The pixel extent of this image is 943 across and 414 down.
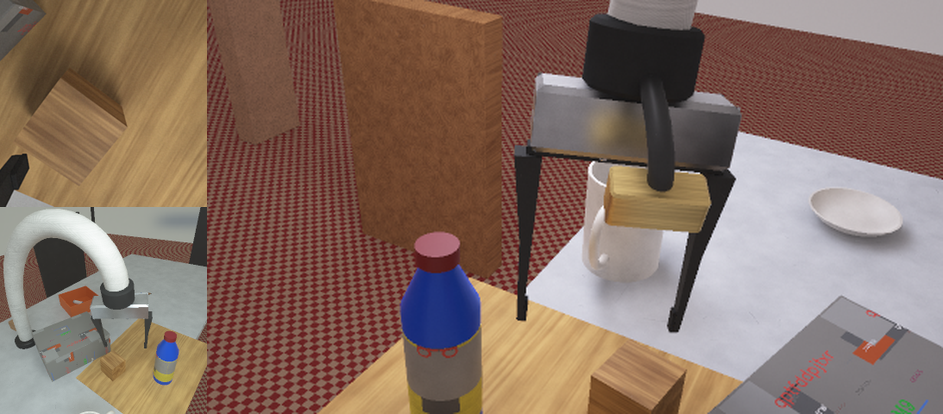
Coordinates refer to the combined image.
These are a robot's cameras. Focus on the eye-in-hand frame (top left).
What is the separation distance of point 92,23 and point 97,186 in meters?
0.142

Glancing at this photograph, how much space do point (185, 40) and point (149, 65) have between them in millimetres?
36

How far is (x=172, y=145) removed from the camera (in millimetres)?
252

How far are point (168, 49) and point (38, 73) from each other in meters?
0.107

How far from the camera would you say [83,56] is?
233mm

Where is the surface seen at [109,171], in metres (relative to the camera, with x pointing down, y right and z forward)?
(0.061, 0.005, 0.258)

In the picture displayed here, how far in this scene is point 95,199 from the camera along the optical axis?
0.265 metres

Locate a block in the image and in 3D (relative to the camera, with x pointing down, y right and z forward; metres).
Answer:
[73,128], at (0.016, -0.020, 0.191)

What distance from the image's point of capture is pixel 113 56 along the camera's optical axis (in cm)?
23.3

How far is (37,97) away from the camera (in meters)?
0.241

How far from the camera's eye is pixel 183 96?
0.792 ft

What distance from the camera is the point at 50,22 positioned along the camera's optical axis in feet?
0.743

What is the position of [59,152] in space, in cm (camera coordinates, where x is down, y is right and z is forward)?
(3.3, -3.0, 19.5)

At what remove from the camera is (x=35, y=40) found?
0.230 meters
